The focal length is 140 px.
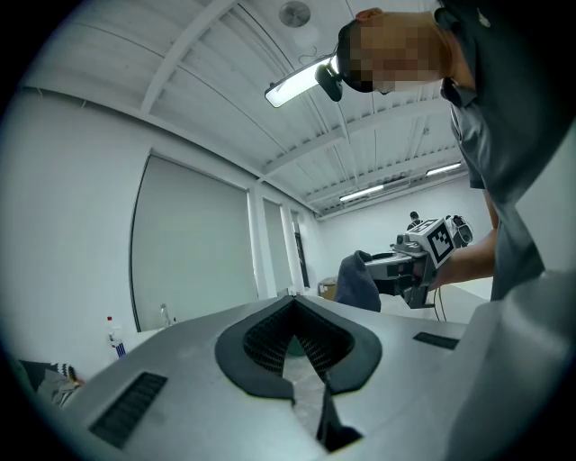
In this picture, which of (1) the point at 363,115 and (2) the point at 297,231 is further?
(2) the point at 297,231

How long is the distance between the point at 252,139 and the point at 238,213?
1099 mm

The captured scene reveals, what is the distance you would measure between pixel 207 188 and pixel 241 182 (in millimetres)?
603

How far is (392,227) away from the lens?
10.702ft

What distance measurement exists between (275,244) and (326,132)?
6.903ft

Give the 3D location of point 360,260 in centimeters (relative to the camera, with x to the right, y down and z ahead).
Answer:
(10.0, 4.3, 18.0)

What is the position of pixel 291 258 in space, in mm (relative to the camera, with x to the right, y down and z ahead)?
(20, 609, 2872)

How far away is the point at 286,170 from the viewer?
243.5 centimetres

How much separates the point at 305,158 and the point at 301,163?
309 millimetres

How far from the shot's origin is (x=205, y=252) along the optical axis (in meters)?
1.391

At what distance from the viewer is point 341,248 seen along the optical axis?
3.768 m

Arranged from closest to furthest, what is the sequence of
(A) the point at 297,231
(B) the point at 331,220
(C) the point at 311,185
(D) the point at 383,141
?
(D) the point at 383,141
(C) the point at 311,185
(A) the point at 297,231
(B) the point at 331,220

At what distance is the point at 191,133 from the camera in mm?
1123

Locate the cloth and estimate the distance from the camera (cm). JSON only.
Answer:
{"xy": [358, 280], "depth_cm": 16.4}

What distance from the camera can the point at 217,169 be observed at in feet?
5.516

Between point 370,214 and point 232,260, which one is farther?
point 370,214

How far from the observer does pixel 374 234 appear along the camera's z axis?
3.451 metres

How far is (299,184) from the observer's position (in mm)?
2972
